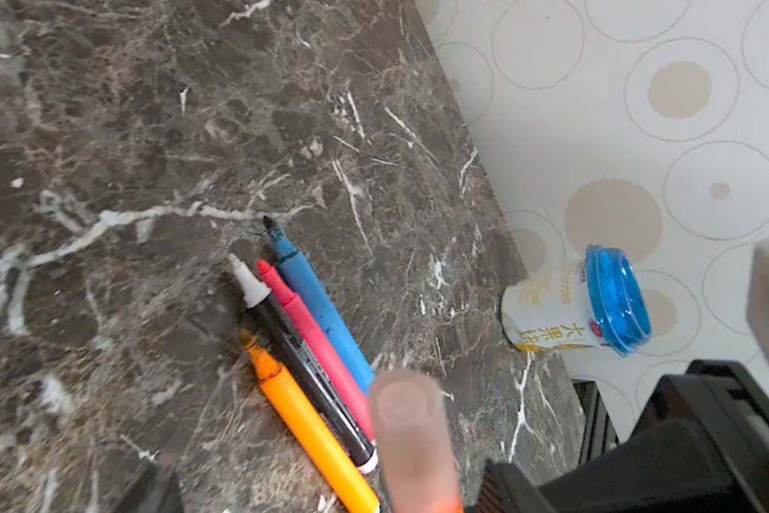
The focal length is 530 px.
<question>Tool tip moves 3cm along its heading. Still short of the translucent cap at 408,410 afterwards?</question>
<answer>Nope</answer>
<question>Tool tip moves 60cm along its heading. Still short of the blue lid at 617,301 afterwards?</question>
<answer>Nope</answer>
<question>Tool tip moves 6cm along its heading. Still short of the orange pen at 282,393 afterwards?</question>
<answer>Yep</answer>
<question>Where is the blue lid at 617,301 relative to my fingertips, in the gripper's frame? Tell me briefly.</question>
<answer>You'd move 24.8cm right, 19.6cm down and 30.4cm forward.</answer>
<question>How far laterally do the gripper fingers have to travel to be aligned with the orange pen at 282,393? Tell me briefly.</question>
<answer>About 2.4cm left.</answer>
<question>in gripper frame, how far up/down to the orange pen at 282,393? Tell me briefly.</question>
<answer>Shift 11.3cm down.</answer>
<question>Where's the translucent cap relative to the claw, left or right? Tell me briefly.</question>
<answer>The translucent cap? right.</answer>
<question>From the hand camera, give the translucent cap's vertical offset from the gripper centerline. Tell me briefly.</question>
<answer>The translucent cap is 0.5cm up.</answer>
